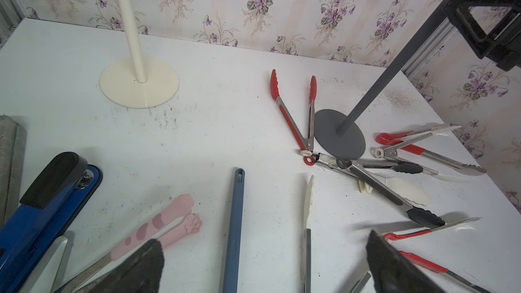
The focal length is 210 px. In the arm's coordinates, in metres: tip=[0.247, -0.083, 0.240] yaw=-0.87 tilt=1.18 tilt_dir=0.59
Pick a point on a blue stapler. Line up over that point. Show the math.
Blue stapler: at (55, 197)
Spot straight below the gripper: (218, 292)
Offset right in the image ≈ -0.199 m
Offset up in the image ≈ 0.075 m
Image right, in the arm's axes = (cos(yaw), sin(yaw)) = (cos(-0.87), sin(-0.87)) = (0.645, -0.764)
Image up, in the arm's axes = (-sin(yaw), cos(yaw)) = (0.764, 0.645)
Move = offset right × image right + offset up × image up = -0.199 × (0.645, -0.764) + 0.075 × (0.764, 0.645) = (-0.071, 0.200) m
Goal = tip + move = (0.247, -0.083) + (-0.071, 0.200) = (0.176, 0.117) m
Length of the move = √((-0.071)² + 0.200²) = 0.212 m
Lined up already (within 0.02 m)? 0.212 ≥ 0.02, so no
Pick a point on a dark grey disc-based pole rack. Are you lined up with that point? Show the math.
Dark grey disc-based pole rack: at (338, 134)
Spot straight below the gripper: (218, 292)
Offset right in the image ≈ 0.239 m
Offset up in the image ≈ 0.285 m
Image right, in the arm's axes = (cos(yaw), sin(yaw)) = (cos(-0.87), sin(-0.87)) = (0.645, -0.764)
Image up, in the arm's axes = (-sin(yaw), cos(yaw)) = (0.764, 0.645)
Move = offset right × image right + offset up × image up = 0.239 × (0.645, -0.764) + 0.285 × (0.764, 0.645) = (0.372, 0.001) m
Goal = tip + move = (0.247, -0.083) + (0.372, 0.001) = (0.619, -0.082) m
Length of the move = √(0.372² + 0.001²) = 0.372 m
Lined up (within 0.02 m)? 0.372 ≥ 0.02, so no
